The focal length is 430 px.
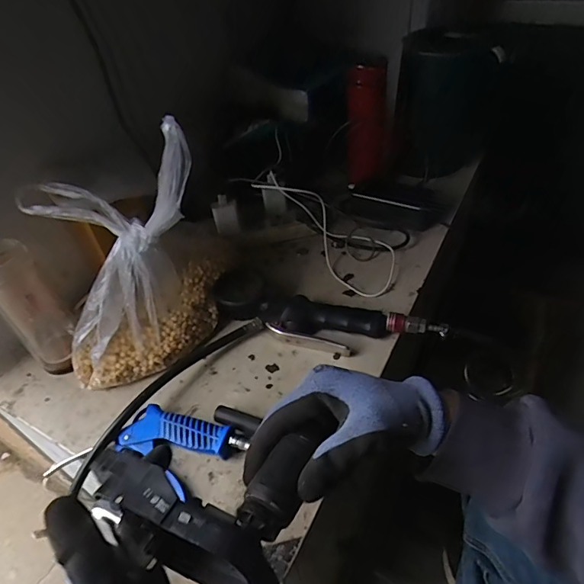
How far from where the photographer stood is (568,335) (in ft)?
3.10

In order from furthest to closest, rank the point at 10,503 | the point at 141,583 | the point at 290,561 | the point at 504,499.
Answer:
the point at 10,503 → the point at 290,561 → the point at 504,499 → the point at 141,583

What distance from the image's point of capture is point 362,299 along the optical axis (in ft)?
2.03

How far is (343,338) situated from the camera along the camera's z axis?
1.868ft

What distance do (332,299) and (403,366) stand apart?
0.863 ft

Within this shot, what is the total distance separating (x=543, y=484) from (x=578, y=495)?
0.89 inches

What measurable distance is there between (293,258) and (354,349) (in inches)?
8.23

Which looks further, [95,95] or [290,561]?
[95,95]

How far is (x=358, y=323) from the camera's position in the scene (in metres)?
0.56

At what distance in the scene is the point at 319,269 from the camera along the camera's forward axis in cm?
66.5

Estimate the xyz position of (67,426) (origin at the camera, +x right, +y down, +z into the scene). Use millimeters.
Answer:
(-266, 159, 509)

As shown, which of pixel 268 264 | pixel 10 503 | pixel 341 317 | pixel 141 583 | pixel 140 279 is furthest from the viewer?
pixel 10 503

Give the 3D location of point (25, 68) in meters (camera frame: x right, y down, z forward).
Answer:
(-0.359, -0.302, 0.580)

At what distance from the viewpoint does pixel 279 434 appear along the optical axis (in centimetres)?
30.2

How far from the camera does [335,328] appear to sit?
0.57 metres

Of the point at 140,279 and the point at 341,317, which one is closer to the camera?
the point at 140,279

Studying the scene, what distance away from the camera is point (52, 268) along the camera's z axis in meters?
0.63

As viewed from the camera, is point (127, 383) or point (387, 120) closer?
point (127, 383)

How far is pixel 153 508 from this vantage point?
0.806 ft

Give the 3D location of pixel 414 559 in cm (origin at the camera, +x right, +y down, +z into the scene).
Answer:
(21.1, 46.1, 74.1)

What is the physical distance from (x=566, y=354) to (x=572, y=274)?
0.30 meters

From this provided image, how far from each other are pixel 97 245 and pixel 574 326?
3.135 feet

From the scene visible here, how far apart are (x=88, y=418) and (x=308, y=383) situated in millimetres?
338
